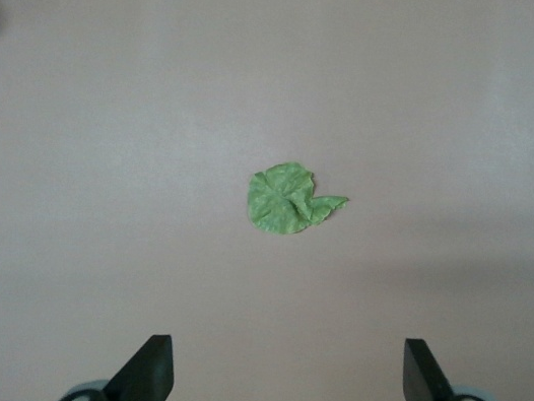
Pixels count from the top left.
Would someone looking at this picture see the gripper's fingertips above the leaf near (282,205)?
No
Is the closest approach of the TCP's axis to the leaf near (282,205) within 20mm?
No
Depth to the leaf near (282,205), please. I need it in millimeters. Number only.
594
